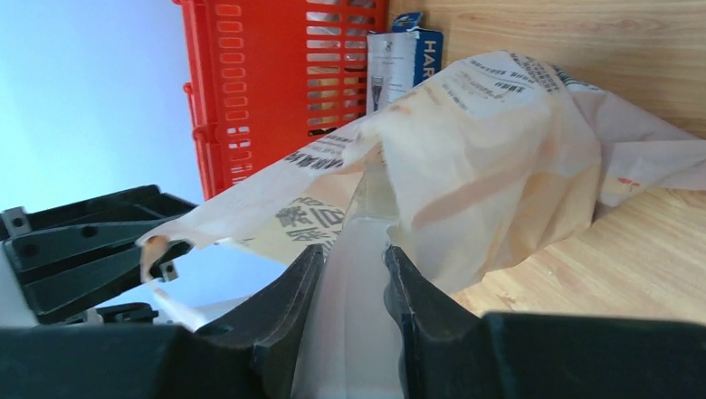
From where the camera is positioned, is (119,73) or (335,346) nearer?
(335,346)

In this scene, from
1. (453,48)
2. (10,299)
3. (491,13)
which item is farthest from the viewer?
(453,48)

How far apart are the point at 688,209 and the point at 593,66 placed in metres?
0.108

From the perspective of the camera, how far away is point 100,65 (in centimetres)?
69.7

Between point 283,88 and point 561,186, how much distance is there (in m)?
0.338

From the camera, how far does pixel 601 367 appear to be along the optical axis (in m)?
0.031

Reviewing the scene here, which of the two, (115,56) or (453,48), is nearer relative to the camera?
(453,48)

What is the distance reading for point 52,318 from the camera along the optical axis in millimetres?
252

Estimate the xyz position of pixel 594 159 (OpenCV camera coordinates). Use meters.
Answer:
(0.131, -0.021, 0.209)

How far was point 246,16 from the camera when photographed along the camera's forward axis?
1.345 feet

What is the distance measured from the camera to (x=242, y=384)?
5.3cm

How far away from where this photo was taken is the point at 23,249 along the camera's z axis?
23.9cm

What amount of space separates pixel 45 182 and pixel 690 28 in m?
0.936

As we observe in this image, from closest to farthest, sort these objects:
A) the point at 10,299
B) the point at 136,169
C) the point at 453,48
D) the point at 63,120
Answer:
the point at 10,299 < the point at 453,48 < the point at 63,120 < the point at 136,169

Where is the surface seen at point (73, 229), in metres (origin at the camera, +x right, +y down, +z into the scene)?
(-0.179, 0.019, 0.246)

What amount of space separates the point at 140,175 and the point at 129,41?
263mm

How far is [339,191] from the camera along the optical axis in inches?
7.32

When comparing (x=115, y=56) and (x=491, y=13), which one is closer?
(x=491, y=13)

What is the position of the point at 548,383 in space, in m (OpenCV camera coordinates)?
(0.015, 0.015, 0.030)

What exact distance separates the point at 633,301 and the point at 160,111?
804mm

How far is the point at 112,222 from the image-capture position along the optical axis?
0.277 meters

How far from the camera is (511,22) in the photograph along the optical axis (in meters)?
0.318

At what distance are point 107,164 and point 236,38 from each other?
0.521 meters
